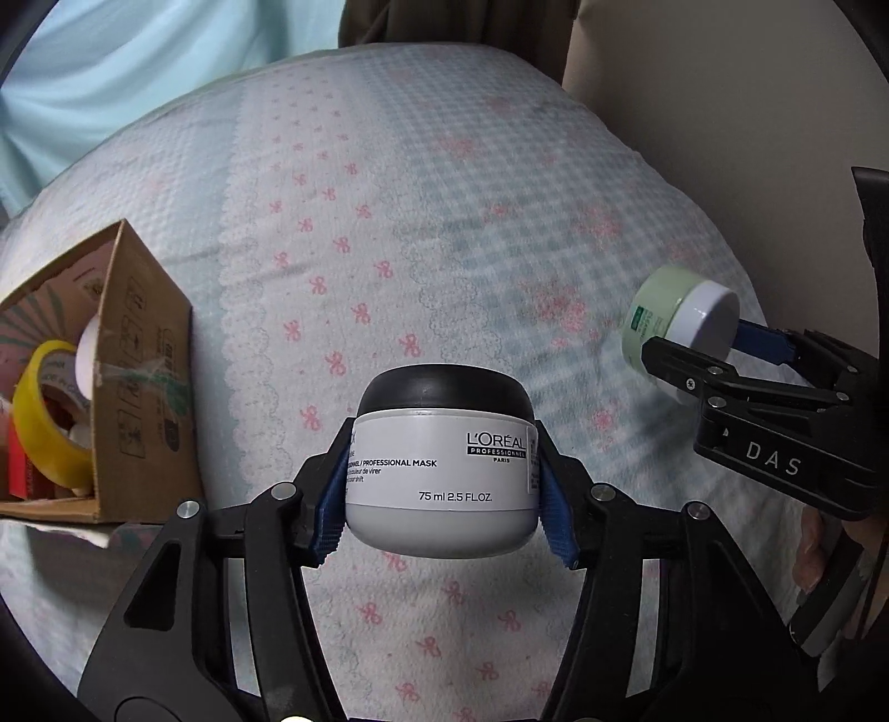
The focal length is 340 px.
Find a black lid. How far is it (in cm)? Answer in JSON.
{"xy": [424, 384], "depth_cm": 8.8}
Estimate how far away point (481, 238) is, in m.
0.256
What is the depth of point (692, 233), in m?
0.293
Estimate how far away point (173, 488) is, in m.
0.130
